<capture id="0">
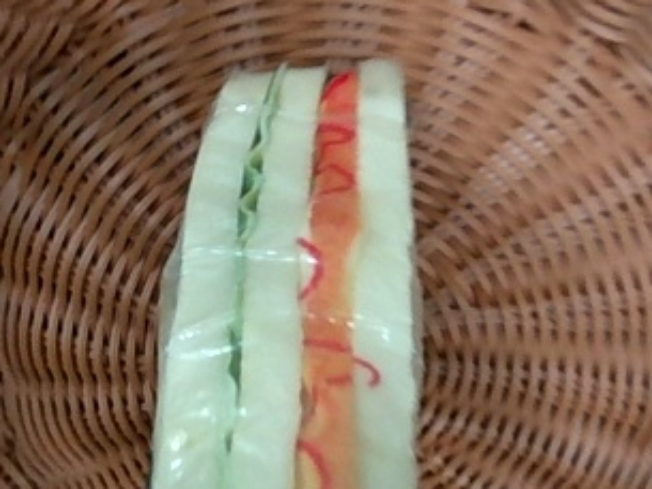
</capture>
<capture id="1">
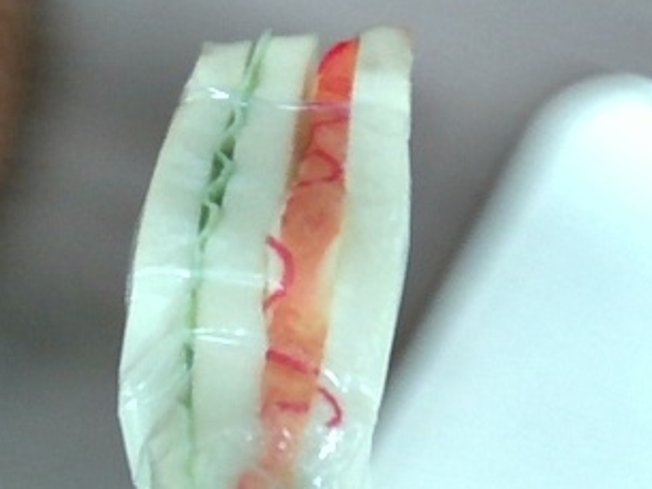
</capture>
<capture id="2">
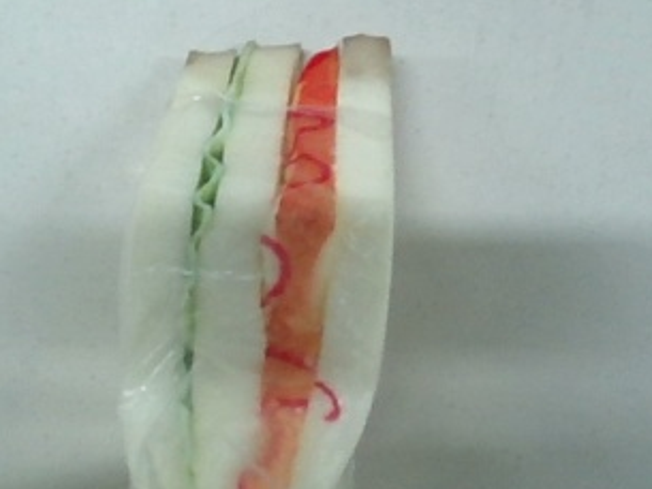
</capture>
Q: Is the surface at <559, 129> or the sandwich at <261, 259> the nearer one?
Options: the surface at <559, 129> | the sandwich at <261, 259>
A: the sandwich at <261, 259>
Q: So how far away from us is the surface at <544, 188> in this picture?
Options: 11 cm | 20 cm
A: 20 cm
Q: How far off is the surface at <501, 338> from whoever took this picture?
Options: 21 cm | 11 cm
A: 21 cm
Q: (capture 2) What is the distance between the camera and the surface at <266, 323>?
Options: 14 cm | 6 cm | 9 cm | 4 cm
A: 14 cm
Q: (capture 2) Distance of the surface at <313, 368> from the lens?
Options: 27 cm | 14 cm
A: 14 cm
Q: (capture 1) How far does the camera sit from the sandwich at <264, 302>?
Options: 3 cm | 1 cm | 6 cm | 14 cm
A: 14 cm
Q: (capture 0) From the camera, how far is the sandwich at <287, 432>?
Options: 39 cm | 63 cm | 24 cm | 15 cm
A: 15 cm
